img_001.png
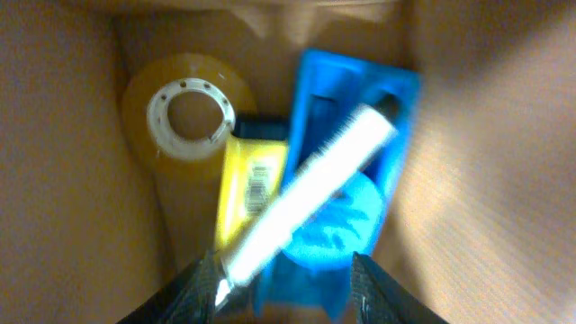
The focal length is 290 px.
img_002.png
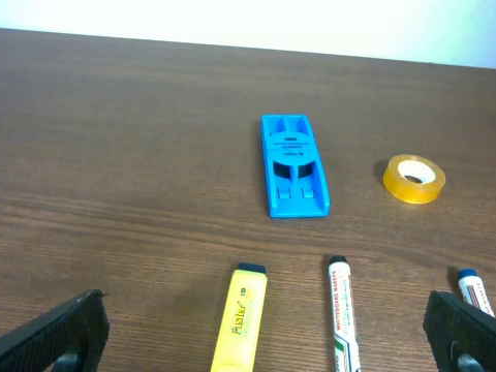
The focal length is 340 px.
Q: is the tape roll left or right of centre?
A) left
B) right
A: B
